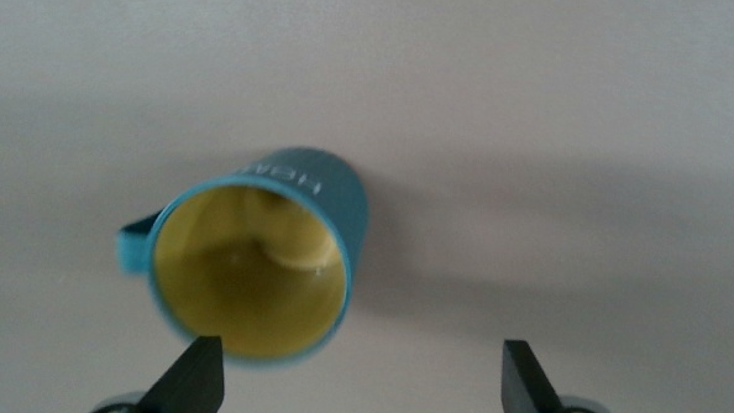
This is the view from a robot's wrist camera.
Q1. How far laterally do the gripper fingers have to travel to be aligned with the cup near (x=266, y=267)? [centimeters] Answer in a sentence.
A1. The lateral offset of the cup near (x=266, y=267) from the gripper fingertips is 6.6 cm to the left.

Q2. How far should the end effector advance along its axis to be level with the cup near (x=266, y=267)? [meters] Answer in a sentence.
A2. For the fingertips to be even with the cup near (x=266, y=267), the arm must advance 0.118 m.

